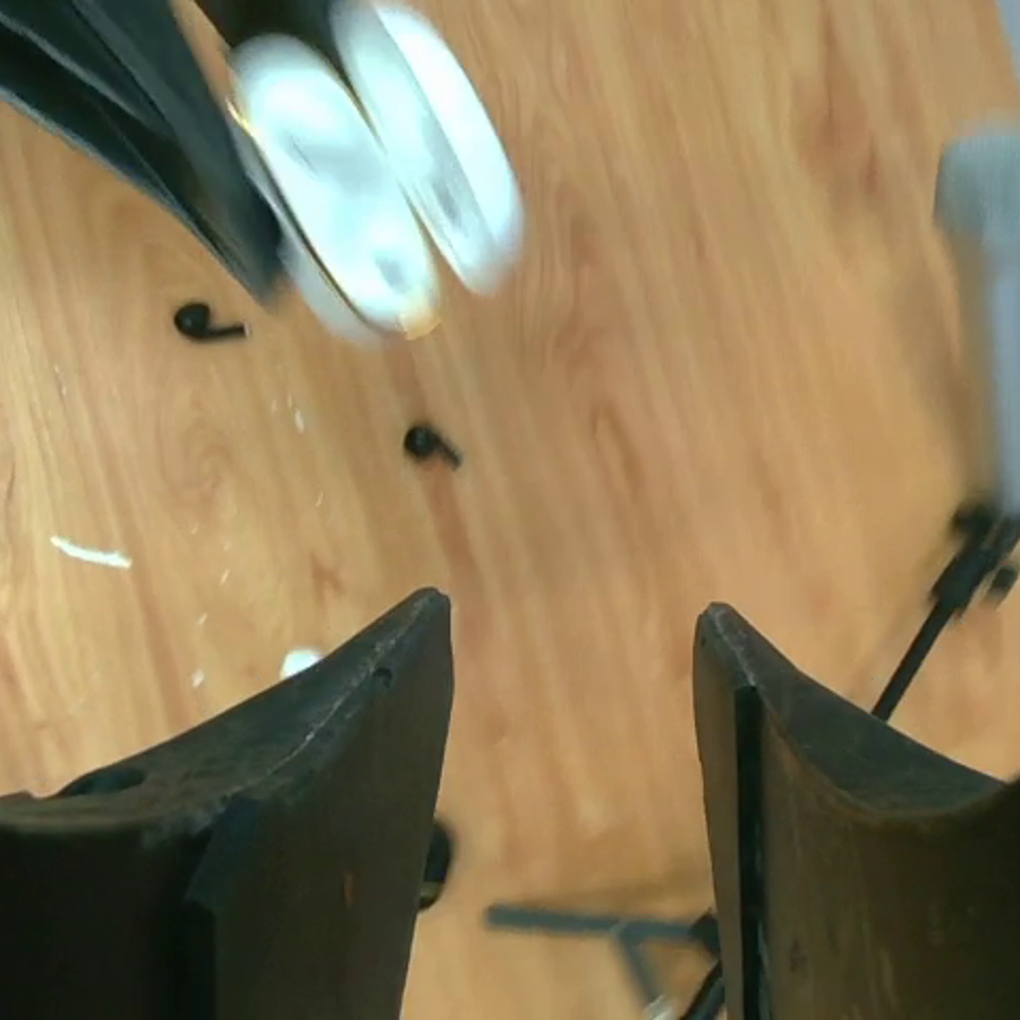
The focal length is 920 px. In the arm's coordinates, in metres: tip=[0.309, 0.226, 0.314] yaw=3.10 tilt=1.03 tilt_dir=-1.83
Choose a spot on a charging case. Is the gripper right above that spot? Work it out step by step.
Charging case: pixel (375, 160)
Spot straight below the gripper: (392, 611)
Error right in the picture ≈ -0.031 m
Error up in the picture ≈ 0.086 m
Picture right, in the arm's axes = (cos(yaw), sin(yaw)) = (cos(3.10), sin(3.10)) = (-0.999, 0.042)
Picture up, in the arm's axes = (-sin(yaw), cos(yaw)) = (-0.042, -0.999)
Move = error right × picture right + error up × picture up = -0.031 × (-0.999, 0.042) + 0.086 × (-0.042, -0.999) = (0.027, -0.087) m
Target = tip + move = (0.309, 0.226) + (0.027, -0.087) = (0.336, 0.139) m
Length of the move = √(0.027² + (-0.087)²) = 0.091 m
Lined up (within 0.02 m)? 0.091 ≥ 0.02, so no
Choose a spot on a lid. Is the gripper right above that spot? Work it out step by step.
Lid: pixel (426, 111)
Spot straight below the gripper: (392, 611)
Error right in the picture ≈ -0.023 m (measured in the arm's xy plane; from this camera angle, the point appears right of the landing spot)
Error up in the picture ≈ 0.090 m
Picture right, in the arm's axes = (cos(yaw), sin(yaw)) = (cos(3.10), sin(3.10)) = (-0.999, 0.042)
Picture up, in the arm's axes = (-sin(yaw), cos(yaw)) = (-0.042, -0.999)
Move = error right × picture right + error up × picture up = -0.023 × (-0.999, 0.042) + 0.090 × (-0.042, -0.999) = (0.019, -0.091) m
Target = tip + move = (0.309, 0.226) + (0.019, -0.091) = (0.328, 0.135) m
Length of the move = √(0.019² + (-0.091)²) = 0.093 m
Lined up (within 0.02 m)? 0.093 ≥ 0.02, so no
